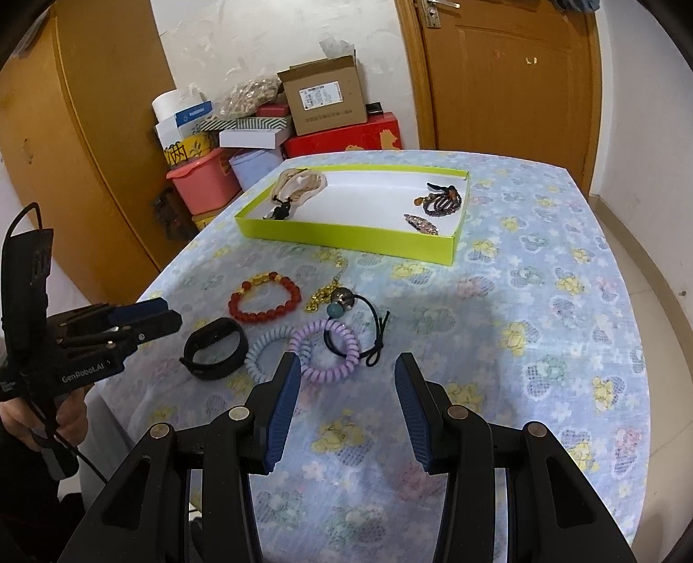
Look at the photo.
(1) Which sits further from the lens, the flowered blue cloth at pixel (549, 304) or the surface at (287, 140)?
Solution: the surface at (287, 140)
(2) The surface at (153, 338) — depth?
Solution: 16.6 cm
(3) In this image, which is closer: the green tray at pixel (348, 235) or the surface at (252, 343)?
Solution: the surface at (252, 343)
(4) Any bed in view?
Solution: no
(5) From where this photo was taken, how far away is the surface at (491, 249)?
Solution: 24.6 cm
